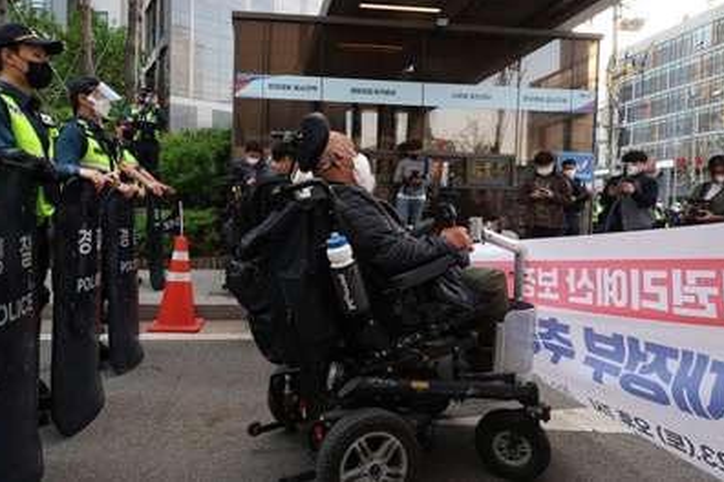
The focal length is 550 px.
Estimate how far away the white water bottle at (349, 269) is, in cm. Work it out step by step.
Opposite edges: (333, 232), (357, 316)
True span: about 32.9 cm
Span in the image = sqrt((357 - 333)^2 + (316 - 232)^2) = 87 px
Distance = focal length * true span / span in the image = 550 * 32.9 / 87 = 208.0 cm
